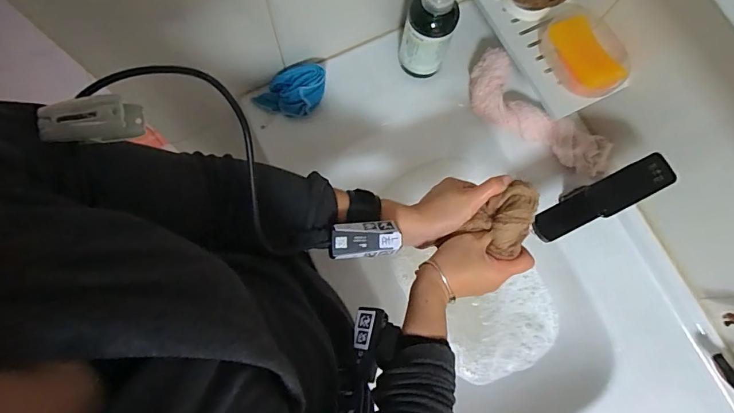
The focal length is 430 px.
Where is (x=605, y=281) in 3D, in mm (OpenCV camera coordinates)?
(380, 119, 680)

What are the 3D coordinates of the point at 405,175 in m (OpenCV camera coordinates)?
(0.070, -0.056, 0.769)

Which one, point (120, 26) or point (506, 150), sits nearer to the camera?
point (120, 26)

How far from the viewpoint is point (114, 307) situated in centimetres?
21.2

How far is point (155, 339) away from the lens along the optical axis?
21.5 centimetres

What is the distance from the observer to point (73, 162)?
0.852 ft

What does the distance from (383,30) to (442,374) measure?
1.748 feet

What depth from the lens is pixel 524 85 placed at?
28.22 inches

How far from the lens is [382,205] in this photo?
45.6 cm

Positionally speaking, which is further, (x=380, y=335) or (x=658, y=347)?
(x=658, y=347)

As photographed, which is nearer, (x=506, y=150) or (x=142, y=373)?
(x=142, y=373)

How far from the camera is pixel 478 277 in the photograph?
45.4 centimetres

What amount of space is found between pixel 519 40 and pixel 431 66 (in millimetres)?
133

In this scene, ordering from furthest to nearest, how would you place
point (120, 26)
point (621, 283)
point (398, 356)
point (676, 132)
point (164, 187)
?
point (621, 283) → point (676, 132) → point (120, 26) → point (398, 356) → point (164, 187)

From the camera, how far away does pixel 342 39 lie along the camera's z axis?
2.184 ft

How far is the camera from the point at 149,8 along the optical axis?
1.458 ft

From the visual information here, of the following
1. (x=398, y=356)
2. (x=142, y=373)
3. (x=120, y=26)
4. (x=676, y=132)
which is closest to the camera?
(x=142, y=373)

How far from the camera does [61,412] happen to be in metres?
0.184

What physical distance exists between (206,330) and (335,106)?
0.510 meters

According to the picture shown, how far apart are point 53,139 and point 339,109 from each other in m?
0.471

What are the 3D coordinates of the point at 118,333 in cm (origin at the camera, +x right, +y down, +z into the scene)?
(-11.9, 6.1, 20.4)

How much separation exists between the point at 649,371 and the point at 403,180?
47.5 cm

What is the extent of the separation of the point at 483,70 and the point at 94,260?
592 mm
